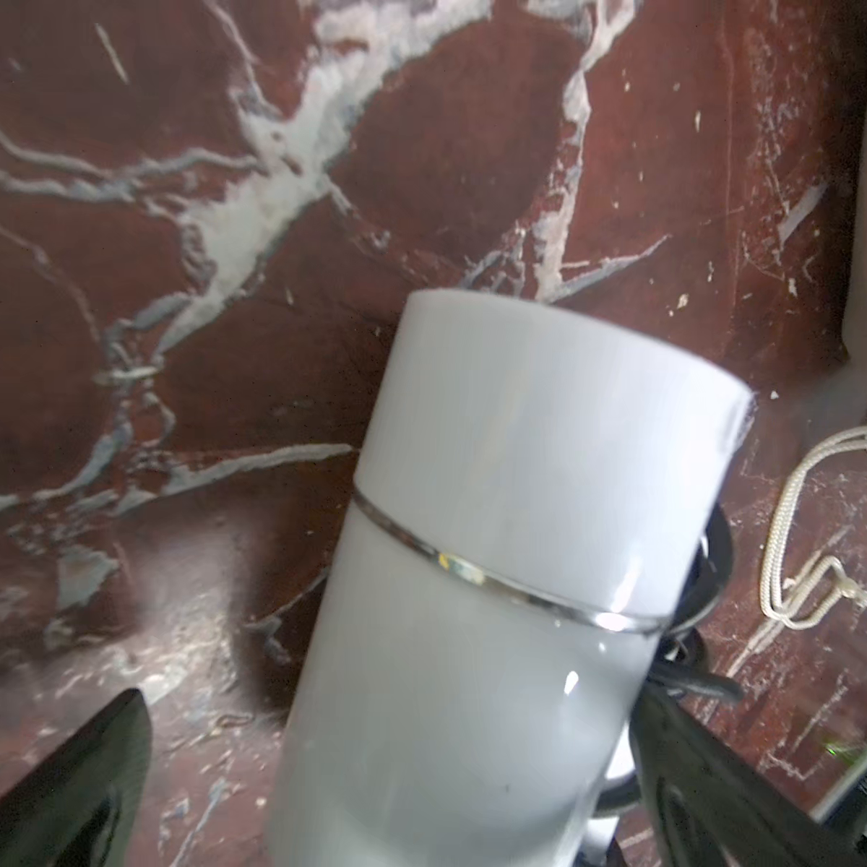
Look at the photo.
In 3D, how far are the fingertips from the barrel near (522, 488)? approx 5.1 cm
